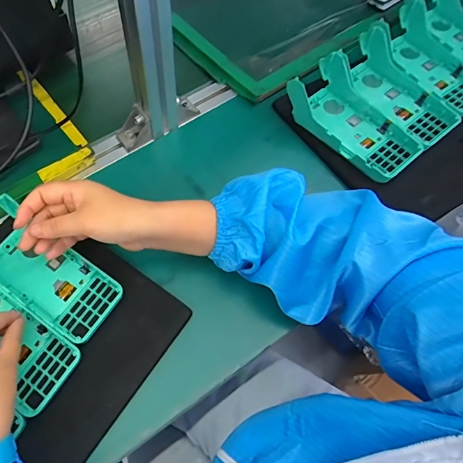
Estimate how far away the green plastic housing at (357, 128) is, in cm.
49.3
